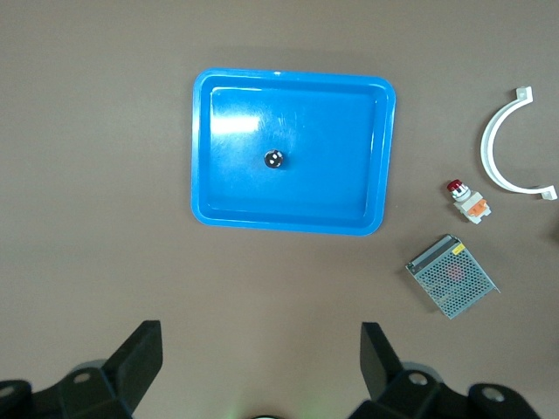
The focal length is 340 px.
Q: Need the left-right offset of the blue tray seen at (289,222) wrt the fingertips. Roughly is fine.
A: Right by 1 in
Q: how far do I still have to push forward to be even with the blue tray seen at (289,222)
Roughly is fine.
A: 17 in
